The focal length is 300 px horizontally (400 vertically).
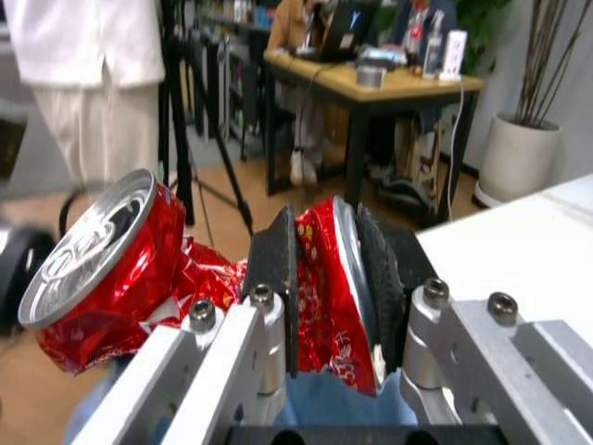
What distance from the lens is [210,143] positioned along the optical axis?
284.5cm

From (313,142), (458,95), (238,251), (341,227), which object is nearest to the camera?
(341,227)

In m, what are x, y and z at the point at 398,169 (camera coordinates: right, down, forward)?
(0.767, -0.297, 2.219)

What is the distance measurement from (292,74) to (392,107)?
58.9 centimetres

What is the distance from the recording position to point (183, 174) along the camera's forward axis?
2.896 feet

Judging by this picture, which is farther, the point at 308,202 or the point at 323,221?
the point at 308,202

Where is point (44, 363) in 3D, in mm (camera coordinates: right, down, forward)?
(-939, 396, 1103)

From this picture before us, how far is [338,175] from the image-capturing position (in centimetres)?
250.6

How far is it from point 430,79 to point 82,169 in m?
1.428

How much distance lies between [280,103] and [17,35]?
164.5cm

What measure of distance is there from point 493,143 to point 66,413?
8.303 ft

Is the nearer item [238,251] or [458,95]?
[458,95]

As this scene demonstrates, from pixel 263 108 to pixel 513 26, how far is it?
193.6cm

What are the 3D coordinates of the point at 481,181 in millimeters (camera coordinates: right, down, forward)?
(1360, -227, 2181)

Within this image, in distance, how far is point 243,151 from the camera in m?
2.579

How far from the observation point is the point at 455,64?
1.408m

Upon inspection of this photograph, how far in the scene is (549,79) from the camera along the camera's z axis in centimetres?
202.2

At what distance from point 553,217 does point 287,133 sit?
82.27 inches

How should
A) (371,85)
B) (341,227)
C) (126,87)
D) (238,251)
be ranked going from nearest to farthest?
(341,227), (126,87), (371,85), (238,251)

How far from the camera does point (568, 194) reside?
1.620 ft

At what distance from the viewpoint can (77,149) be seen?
2.214 ft

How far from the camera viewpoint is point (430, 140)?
7.396 feet

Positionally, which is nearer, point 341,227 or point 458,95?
point 341,227
